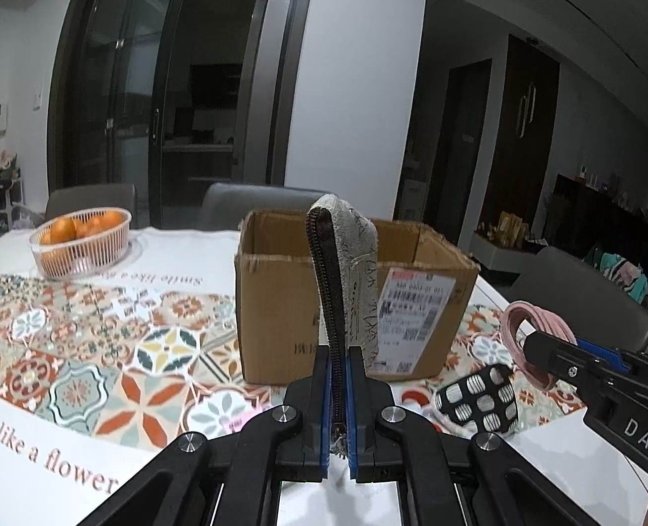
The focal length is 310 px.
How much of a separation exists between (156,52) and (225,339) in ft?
5.59

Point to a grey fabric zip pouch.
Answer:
(347, 278)

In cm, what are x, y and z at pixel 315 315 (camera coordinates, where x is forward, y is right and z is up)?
(26.9, -0.8, -4.6)

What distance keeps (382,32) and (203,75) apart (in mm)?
2631

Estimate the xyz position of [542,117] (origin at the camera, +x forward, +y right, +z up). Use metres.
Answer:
(2.037, 1.968, 1.368)

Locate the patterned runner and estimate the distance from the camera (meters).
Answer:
(93, 347), 0.302 meters

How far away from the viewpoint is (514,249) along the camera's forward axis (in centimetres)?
215.5

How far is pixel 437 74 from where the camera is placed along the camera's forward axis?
306.0cm

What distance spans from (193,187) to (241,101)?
197.5 centimetres

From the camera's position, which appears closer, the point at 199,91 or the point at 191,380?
the point at 191,380

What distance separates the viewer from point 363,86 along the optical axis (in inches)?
51.51

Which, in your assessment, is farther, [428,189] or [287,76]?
[428,189]

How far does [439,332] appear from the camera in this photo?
0.990 feet

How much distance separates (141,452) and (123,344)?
165mm

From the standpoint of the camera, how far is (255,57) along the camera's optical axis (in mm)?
1383

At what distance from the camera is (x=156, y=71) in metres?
1.22

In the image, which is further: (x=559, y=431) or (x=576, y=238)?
(x=576, y=238)

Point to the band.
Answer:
[535,328]

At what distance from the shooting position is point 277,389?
0.999 ft

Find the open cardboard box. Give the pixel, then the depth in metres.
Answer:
(287, 318), 0.267 metres

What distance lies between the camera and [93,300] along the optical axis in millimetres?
393
